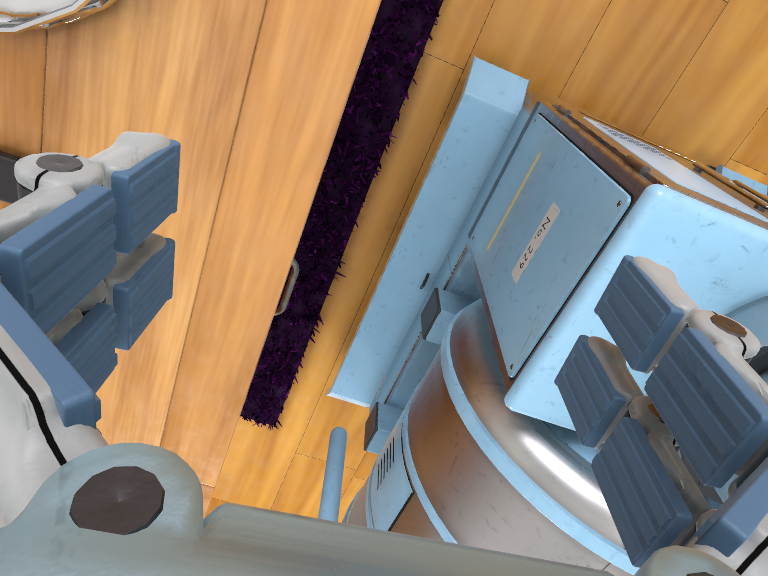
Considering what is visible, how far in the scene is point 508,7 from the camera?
0.835 m

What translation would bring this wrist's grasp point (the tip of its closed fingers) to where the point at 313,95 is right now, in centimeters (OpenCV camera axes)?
(-6.3, -16.4, 30.4)

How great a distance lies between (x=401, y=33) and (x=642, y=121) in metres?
0.451

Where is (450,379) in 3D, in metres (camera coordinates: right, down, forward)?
(0.073, 0.100, 0.572)

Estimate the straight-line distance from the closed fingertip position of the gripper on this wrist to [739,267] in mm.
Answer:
356

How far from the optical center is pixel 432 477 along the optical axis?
579mm

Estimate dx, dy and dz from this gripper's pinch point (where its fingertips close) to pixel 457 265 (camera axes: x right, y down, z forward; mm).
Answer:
(114, -32, 673)

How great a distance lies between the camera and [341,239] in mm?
1041

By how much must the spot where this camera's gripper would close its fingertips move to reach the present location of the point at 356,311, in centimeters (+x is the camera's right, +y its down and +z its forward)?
(-6.2, 5.5, 99.3)

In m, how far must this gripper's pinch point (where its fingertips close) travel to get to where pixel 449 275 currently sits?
0.694

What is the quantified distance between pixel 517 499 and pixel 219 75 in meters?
0.468

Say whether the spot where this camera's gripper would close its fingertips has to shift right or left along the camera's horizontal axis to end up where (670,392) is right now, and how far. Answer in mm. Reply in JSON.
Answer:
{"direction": "right", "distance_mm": 61}

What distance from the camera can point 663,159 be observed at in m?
0.541

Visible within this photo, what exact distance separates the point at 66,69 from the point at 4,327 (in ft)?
1.589

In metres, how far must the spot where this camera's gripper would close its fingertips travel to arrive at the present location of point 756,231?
0.352

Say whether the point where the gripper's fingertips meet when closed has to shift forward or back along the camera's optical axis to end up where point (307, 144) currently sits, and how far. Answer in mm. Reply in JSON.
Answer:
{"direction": "forward", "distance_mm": 326}

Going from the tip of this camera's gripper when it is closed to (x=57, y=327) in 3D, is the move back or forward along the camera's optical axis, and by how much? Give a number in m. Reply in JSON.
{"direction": "back", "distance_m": 0.045}

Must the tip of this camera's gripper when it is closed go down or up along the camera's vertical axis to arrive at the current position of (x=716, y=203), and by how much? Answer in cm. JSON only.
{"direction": "up", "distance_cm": 6.2}

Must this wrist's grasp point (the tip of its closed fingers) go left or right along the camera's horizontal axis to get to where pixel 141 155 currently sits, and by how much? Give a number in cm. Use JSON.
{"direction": "left", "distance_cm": 5.6}

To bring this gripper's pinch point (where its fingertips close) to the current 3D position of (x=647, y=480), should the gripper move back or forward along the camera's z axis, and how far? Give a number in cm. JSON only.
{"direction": "back", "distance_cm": 3.4}
